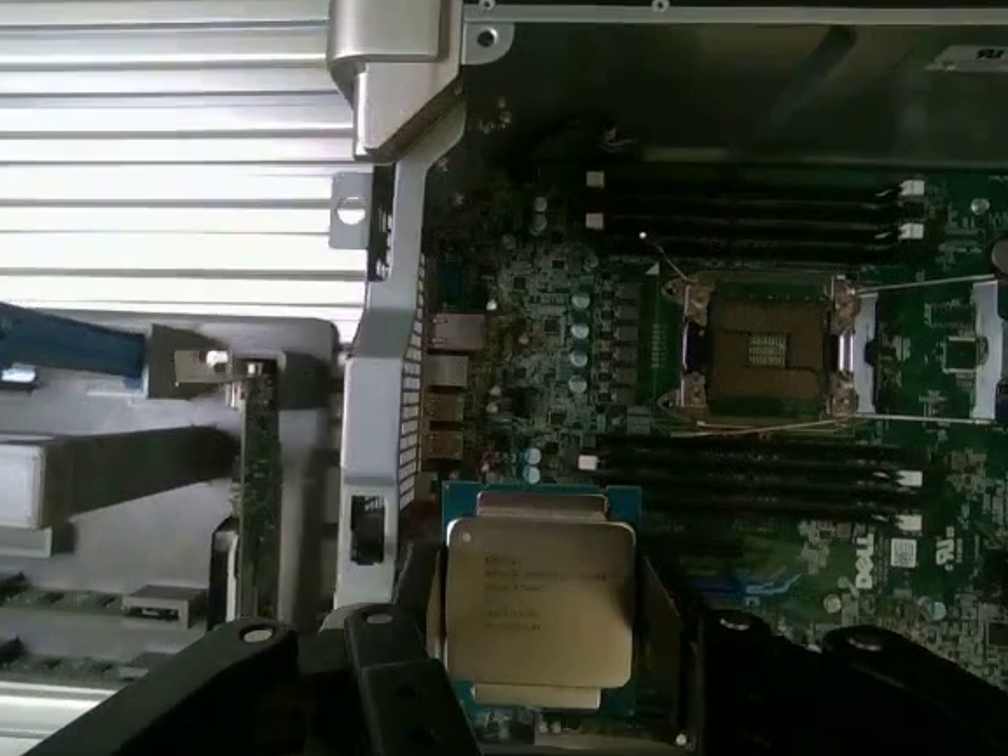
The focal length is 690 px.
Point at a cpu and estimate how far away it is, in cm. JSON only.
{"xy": [542, 606], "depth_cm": 13.6}
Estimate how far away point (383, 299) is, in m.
0.21
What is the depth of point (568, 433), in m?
0.34
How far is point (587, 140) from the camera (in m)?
0.32
